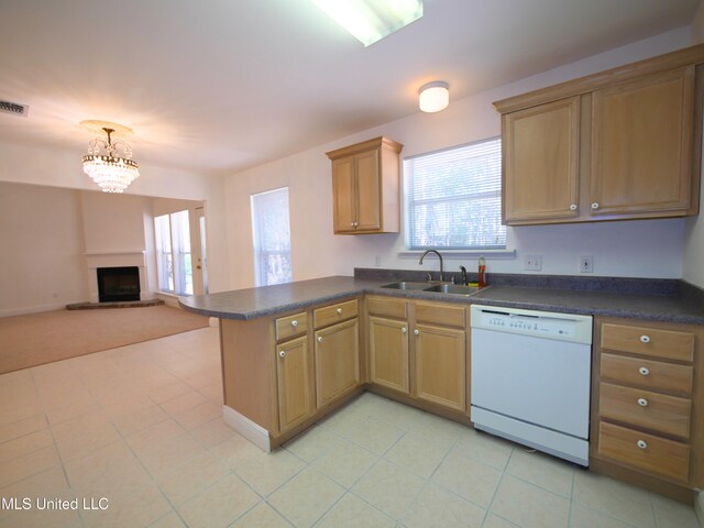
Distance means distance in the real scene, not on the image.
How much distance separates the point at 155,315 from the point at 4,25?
210 inches

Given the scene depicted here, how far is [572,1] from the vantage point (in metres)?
1.50

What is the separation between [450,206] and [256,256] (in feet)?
9.84

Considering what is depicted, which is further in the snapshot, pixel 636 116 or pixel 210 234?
pixel 210 234

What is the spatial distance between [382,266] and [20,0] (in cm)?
279

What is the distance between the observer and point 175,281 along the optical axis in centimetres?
671

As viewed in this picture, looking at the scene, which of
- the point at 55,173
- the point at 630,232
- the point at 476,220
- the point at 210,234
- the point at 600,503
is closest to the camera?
the point at 600,503

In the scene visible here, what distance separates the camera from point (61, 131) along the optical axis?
9.26 feet

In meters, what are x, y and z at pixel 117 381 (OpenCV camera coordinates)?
(-2.32, 1.16, 2.96)

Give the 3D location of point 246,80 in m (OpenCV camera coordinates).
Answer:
(-0.74, -1.30, 2.12)

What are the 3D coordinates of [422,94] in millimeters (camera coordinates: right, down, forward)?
(529, -1267, 2236)

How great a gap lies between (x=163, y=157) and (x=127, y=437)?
3159 mm

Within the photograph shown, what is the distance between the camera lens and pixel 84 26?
5.12ft

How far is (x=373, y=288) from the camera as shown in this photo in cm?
244

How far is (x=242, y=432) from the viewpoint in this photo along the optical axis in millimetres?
2064

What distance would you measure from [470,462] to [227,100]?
10.0 ft

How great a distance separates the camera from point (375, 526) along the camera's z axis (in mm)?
1371

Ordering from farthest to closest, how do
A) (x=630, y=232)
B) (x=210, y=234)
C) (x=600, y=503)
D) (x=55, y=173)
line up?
1. (x=210, y=234)
2. (x=55, y=173)
3. (x=630, y=232)
4. (x=600, y=503)

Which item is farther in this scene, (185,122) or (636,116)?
(185,122)

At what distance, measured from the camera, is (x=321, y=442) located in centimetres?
197

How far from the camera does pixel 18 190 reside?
6016 millimetres

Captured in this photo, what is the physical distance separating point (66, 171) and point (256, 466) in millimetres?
3855

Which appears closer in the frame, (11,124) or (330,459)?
(330,459)
